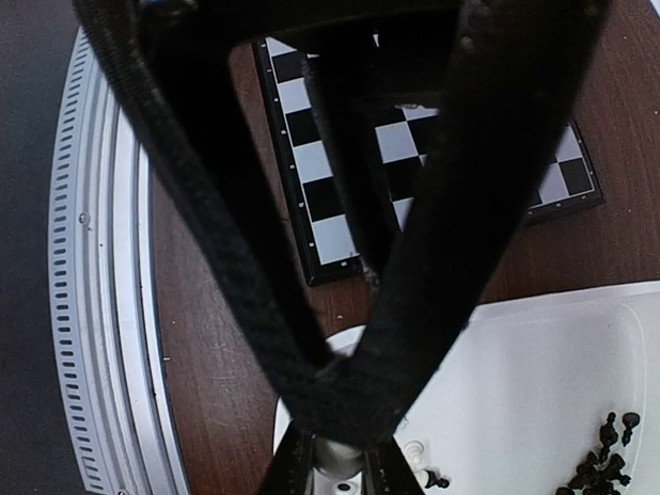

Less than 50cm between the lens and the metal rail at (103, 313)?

yes

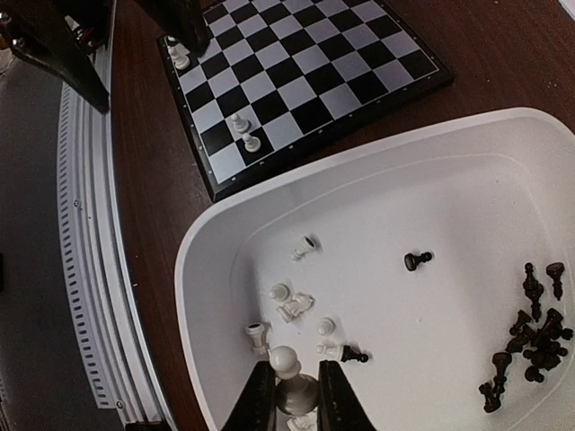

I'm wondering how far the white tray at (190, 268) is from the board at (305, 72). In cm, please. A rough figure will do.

22

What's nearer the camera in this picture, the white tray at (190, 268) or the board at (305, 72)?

white tray

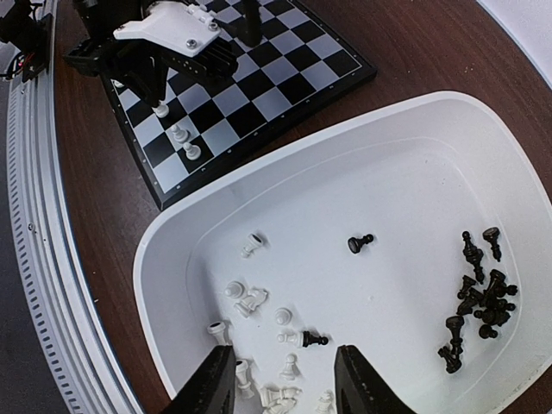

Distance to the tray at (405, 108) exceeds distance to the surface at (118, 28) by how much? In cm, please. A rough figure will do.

5

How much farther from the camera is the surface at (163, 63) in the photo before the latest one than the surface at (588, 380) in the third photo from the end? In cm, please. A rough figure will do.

9

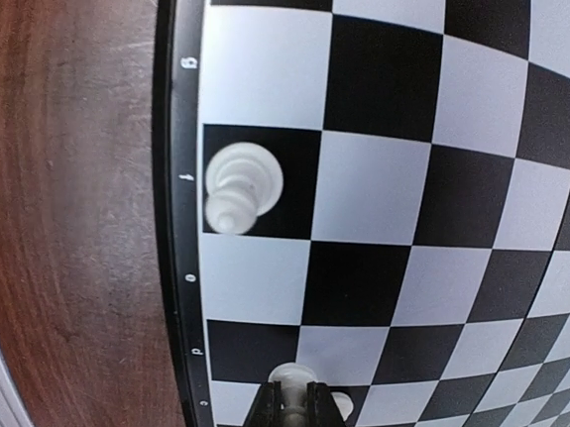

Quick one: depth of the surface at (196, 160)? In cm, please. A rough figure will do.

9

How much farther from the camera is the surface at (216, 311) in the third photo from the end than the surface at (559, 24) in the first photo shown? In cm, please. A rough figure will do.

22

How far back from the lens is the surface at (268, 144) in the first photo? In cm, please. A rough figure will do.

29

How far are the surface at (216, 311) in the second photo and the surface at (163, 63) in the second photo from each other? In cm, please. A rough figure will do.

32

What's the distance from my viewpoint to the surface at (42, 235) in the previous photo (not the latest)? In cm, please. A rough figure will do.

30

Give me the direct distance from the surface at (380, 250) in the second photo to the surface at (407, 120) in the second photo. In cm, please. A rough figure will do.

13

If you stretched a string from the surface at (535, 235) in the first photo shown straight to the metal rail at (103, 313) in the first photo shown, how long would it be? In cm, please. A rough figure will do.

39

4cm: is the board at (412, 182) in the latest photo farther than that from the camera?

yes

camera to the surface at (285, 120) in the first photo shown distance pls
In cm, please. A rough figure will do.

28

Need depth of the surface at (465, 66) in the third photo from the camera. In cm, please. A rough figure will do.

31

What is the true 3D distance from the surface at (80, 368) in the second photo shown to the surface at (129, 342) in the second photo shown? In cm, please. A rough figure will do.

12

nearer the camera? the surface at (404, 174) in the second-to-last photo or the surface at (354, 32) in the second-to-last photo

surface at (404, 174) in the second-to-last photo

